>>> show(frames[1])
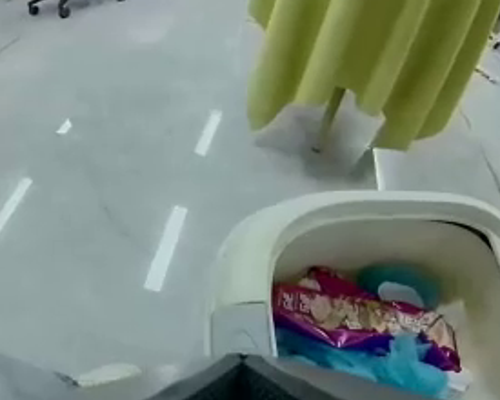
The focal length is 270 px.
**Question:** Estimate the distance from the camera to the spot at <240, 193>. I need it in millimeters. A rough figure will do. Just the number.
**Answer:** 695

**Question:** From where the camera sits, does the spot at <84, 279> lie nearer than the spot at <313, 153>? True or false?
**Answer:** true

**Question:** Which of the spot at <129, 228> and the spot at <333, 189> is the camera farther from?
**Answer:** spot at <333, 189>

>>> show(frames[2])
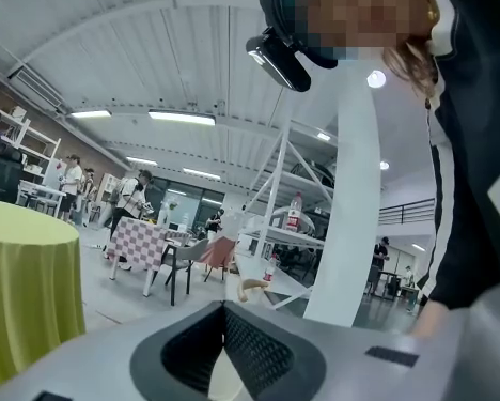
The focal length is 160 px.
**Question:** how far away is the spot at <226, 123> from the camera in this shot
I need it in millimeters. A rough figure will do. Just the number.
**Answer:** 2790

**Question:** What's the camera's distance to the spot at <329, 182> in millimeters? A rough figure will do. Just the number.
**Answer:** 1371

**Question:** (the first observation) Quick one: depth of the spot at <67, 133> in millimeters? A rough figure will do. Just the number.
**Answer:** 761

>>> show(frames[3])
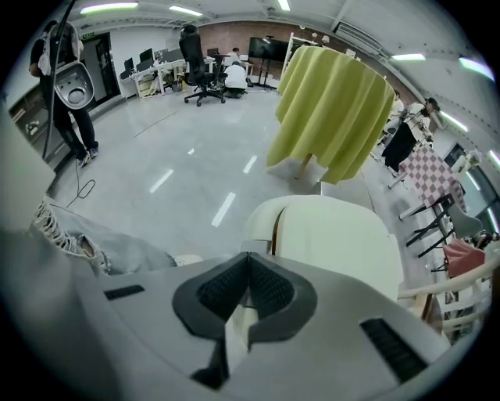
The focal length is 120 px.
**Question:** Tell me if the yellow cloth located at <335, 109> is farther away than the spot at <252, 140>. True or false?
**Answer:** false

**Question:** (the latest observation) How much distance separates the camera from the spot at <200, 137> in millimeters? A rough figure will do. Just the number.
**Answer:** 934

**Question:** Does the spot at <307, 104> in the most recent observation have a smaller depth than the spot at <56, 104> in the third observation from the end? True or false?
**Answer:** true

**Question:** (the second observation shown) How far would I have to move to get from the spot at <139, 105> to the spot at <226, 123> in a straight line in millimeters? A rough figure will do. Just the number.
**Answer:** 1890

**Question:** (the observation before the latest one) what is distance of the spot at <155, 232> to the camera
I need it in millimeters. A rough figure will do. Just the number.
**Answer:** 1421

